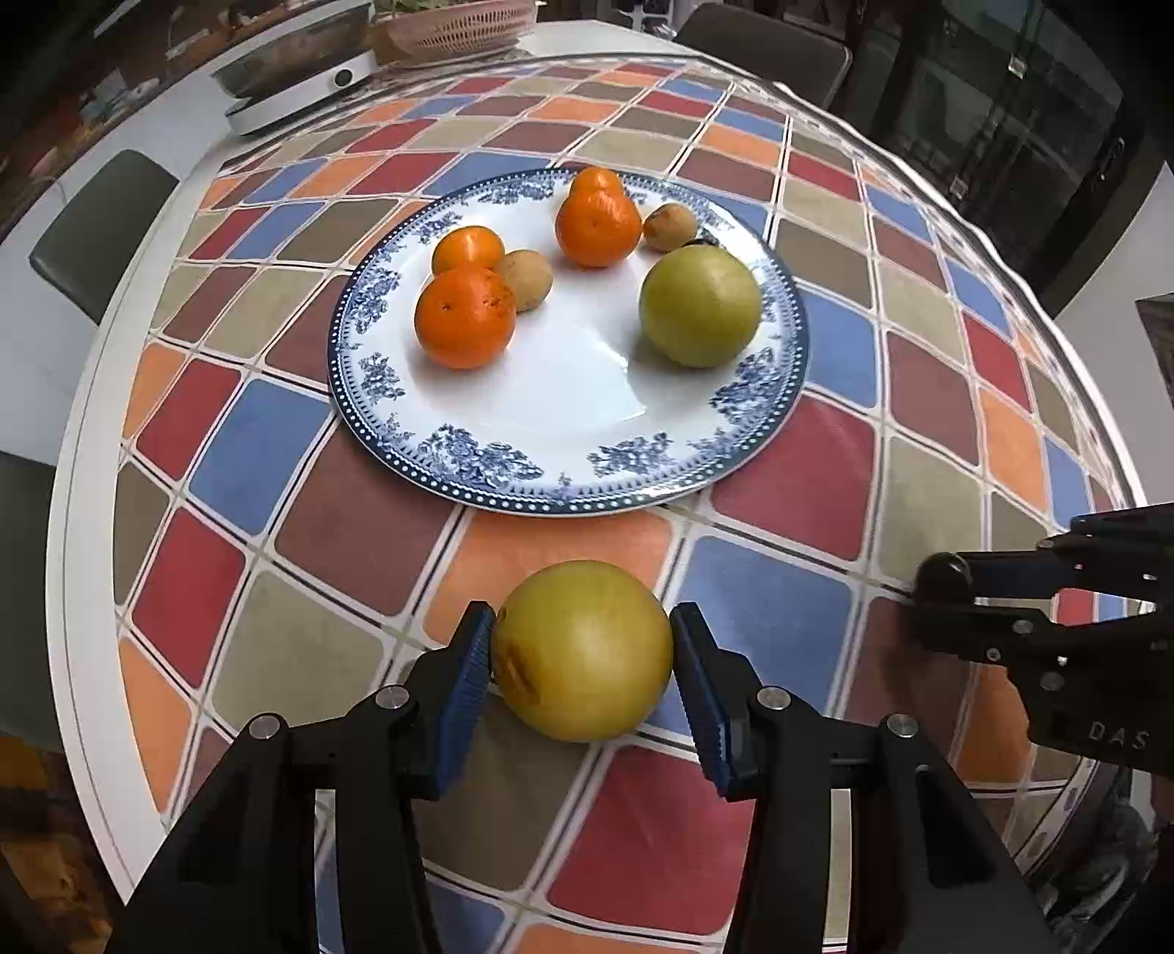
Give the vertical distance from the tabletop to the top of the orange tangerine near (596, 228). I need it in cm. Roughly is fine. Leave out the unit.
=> 4
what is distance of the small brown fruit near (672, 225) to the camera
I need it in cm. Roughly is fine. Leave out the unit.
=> 19
